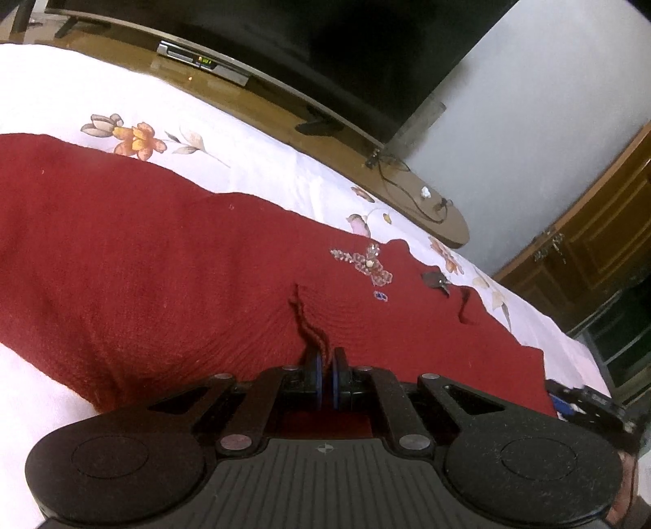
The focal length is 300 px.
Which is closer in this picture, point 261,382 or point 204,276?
point 261,382

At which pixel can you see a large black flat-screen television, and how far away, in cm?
(326, 53), 57.7 cm

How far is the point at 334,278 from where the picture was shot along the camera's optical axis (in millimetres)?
203

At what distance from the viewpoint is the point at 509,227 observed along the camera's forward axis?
1.247m

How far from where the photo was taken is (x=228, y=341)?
128 millimetres

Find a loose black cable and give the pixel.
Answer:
[413,201]

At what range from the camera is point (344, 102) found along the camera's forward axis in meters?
0.673

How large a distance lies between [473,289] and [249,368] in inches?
11.71

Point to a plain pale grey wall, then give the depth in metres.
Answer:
[529, 122], 0.893 metres

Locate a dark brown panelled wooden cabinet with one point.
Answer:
(590, 252)

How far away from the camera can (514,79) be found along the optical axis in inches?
30.74

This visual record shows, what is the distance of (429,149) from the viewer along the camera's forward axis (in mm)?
1022

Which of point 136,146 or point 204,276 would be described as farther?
point 136,146

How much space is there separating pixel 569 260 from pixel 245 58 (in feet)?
5.300

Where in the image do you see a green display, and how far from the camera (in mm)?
[204, 62], 561 mm

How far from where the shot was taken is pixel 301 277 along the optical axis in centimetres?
18.3

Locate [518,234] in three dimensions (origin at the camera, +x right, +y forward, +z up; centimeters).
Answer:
(94.0, 127.0, 23.2)

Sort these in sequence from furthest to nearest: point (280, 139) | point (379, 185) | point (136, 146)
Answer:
point (379, 185) → point (280, 139) → point (136, 146)

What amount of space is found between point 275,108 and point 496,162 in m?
0.901

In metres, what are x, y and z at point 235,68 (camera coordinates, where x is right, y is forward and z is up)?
(-0.222, 0.592, 0.523)

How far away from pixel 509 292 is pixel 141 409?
611 millimetres

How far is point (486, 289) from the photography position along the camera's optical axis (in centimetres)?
43.4
